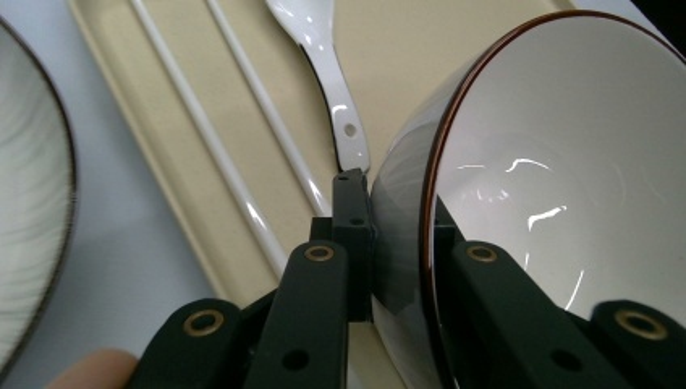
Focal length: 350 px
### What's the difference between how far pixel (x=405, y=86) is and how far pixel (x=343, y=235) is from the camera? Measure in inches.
4.9 inches behind.

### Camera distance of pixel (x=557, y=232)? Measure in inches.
About 6.6 inches from the camera.

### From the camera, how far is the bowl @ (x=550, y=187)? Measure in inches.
I'd estimate 6.6 inches.

